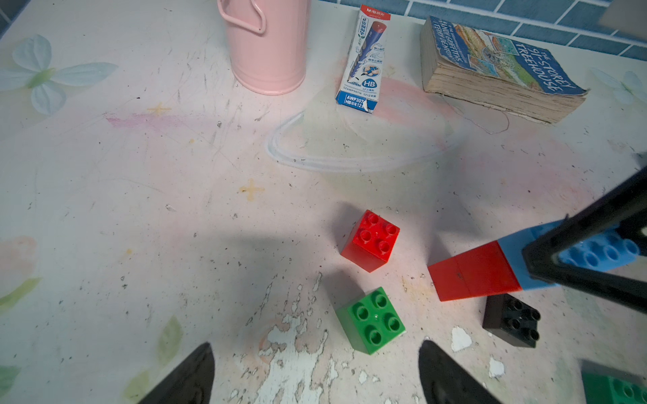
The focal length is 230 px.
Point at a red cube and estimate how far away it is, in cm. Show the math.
Position in the image: (374, 234)
Endpoints: (351, 231), (390, 253)
Span in the image = sqrt((390 - 351)^2 + (253 - 231)^2) = 45 px
True span: about 3.4 cm
Distance from the camera = focal length * true span / span in the image = 230 * 3.4 / 45 = 17.4 cm
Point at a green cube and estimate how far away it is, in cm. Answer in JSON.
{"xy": [369, 318], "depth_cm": 15.9}
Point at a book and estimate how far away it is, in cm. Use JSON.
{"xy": [482, 68], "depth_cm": 29.6}
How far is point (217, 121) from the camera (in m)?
0.255
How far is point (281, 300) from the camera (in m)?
0.195
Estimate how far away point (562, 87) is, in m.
0.298
